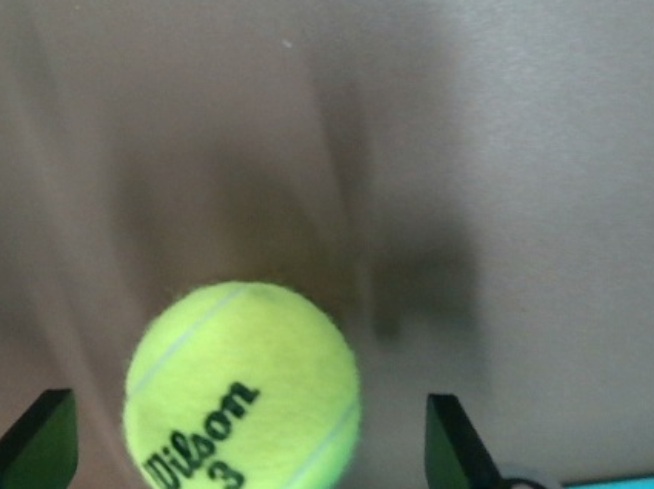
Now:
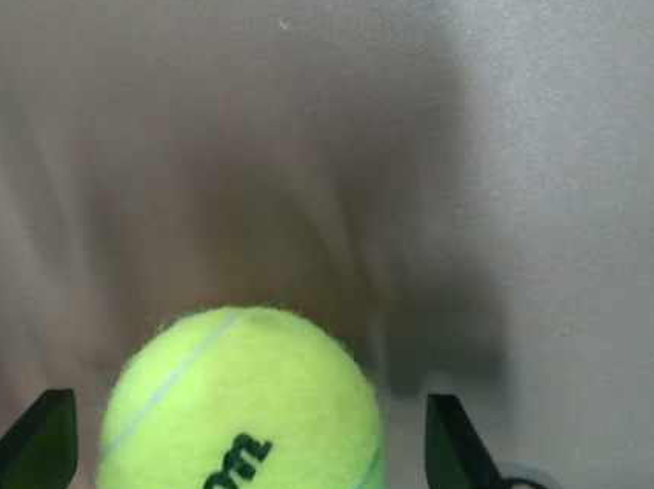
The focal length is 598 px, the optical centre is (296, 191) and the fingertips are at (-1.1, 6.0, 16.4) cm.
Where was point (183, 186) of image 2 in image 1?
[198, 174]
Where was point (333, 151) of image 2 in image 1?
[327, 137]
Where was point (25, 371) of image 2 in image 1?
[61, 332]
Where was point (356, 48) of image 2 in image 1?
[348, 38]
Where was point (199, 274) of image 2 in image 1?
[211, 249]
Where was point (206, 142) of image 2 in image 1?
[217, 134]
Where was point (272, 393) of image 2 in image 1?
[262, 352]
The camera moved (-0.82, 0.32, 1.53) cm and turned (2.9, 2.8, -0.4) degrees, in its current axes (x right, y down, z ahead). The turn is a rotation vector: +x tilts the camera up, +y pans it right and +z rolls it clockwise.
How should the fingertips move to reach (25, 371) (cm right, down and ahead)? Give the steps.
In image 1: (61, 332)
Lens distortion: small
Without the rotation = (61, 332) rotated by (-2.9, -2.8, 0.4) degrees = (22, 366)
Parallax in y = 366 - 371 = -5 px, too small to triangulate
Depth by eye ≈ 18.2 cm
Right of the camera = (x - centre x) × depth / focal length = (25 - 296) × 18.2 / 598 = -8.2 cm
Down from the camera = (y - centre y) × depth / focal length = (371 - 191) × 18.2 / 598 = 5.5 cm
From the fingertips = (right, down, depth) - fingertips = (-8.2, 5.5, 18.2) - (-1.1, 6.0, 16.4) = (-7.1, -0.5, 1.8) cm
Between the fingers? no
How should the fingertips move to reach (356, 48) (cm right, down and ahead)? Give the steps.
In image 1: (348, 38)
Lens distortion: small
Without the rotation = (348, 38) rotated by (-2.9, -2.8, 0.4) degrees = (319, 71)
Parallax in x = 319 - 356 = -37 px
Pixels from centre = 319 - 296 = 23 px
Depth = (focal length × move right - pixels from centre × move ahead) / parallax = (598 × (-0.82) - 23 × 1.53) / (-37) = (-490.36 - 35.19) / (-37) = -525.55 / (-37) = 14.2 cm
Right of the camera = (x - centre x) × depth / focal length = (356 - 296) × 14.2 / 598 = 1.4 cm
Down from the camera = (y - centre y) × depth / focal length = (48 - 191) × 14.2 / 598 = -3.4 cm
From the fingertips = (right, down, depth) - fingertips = (1.4, -3.4, 14.2) - (-1.1, 6.0, 16.4) = (2.5, -9.4, -2.2) cm
Between the fingers? no
